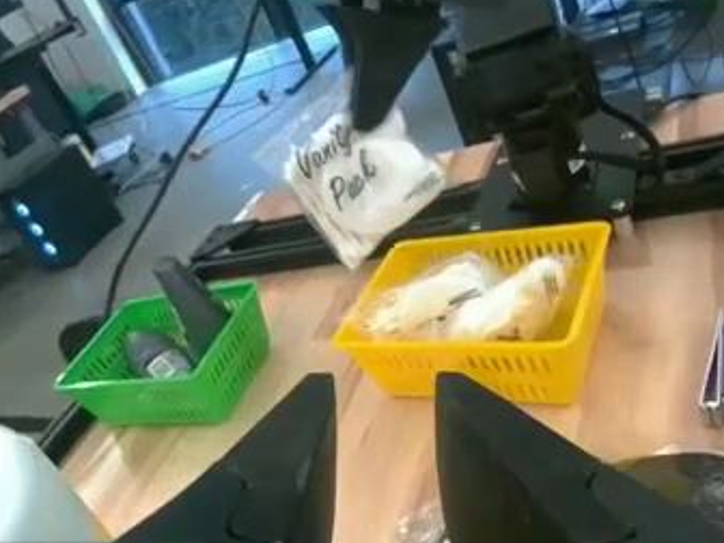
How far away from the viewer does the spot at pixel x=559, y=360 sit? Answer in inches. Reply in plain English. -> Looking through the camera, the spot at pixel x=559, y=360 is about 14.6 in away.
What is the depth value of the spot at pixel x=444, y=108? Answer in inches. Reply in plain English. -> In this image, the depth of the spot at pixel x=444, y=108 is roughly 124.5 in.
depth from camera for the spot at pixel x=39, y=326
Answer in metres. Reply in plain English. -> The spot at pixel x=39, y=326 sits 3.115 m from the camera.
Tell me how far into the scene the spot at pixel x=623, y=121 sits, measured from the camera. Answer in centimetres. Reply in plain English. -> The camera sees the spot at pixel x=623, y=121 at a depth of 54.6 cm.
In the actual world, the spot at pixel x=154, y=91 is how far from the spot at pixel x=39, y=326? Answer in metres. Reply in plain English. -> The straight-line distance between the spot at pixel x=154, y=91 and the spot at pixel x=39, y=326 is 2.932 m.
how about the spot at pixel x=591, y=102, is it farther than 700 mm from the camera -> No.
